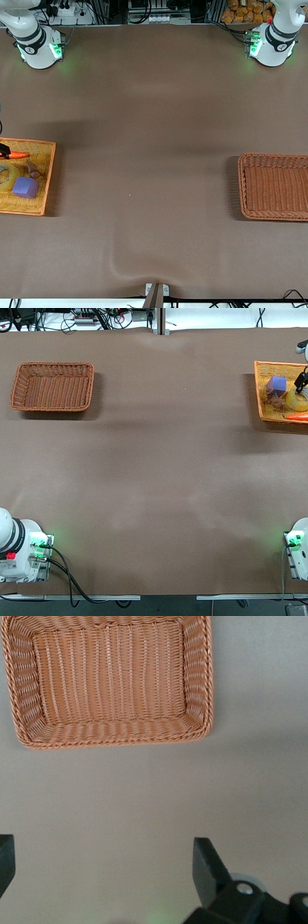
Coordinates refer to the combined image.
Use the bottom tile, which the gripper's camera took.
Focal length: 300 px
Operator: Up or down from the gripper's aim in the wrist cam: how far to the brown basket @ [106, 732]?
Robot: Up by 40 mm.
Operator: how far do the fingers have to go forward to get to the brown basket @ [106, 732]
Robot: About 392 mm.
